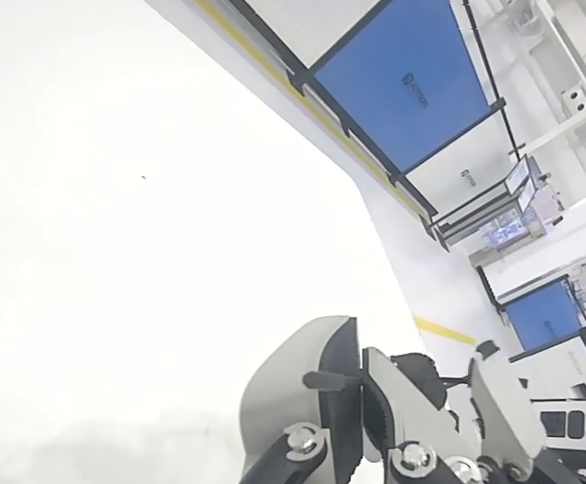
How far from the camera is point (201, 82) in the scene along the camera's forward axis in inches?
17.98

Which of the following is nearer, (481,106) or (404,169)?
(481,106)

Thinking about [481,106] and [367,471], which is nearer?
[367,471]

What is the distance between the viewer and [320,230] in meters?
0.510

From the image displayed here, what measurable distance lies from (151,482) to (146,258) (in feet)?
0.436

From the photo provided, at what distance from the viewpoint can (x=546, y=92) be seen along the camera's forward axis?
4.240 metres

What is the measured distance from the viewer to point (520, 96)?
436.6 centimetres

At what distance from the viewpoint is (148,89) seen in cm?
37.8

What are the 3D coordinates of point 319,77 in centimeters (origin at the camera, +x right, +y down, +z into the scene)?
(18.0, -94.6, 278.8)

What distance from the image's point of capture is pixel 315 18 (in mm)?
2486

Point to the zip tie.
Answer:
(326, 379)

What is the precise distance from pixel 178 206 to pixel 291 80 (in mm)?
2592

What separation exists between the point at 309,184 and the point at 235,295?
0.866 feet

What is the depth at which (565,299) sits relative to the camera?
3700mm

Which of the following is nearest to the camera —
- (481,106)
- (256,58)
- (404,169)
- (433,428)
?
(433,428)

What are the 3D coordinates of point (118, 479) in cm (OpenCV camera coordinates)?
(-7.9, 10.5, 17.8)

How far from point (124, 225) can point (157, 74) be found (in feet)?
0.575

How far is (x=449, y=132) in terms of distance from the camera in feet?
11.141
